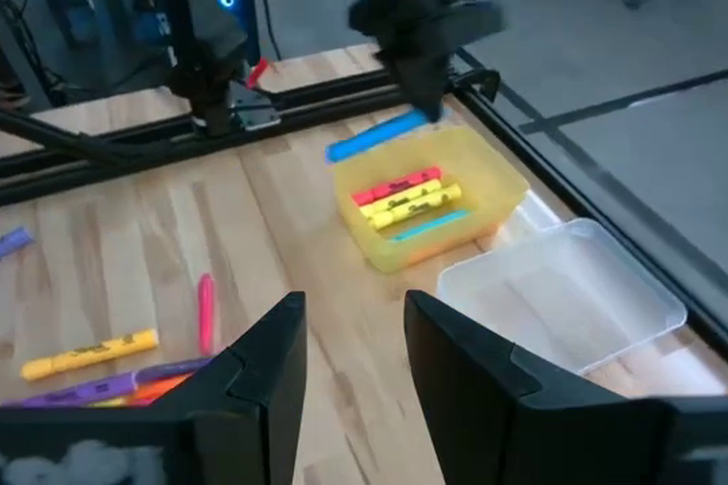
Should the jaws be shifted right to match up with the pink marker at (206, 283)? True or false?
False.
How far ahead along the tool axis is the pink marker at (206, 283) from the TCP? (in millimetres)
319 mm.
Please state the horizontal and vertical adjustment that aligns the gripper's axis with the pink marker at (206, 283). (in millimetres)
132 mm to the left; 149 mm down.
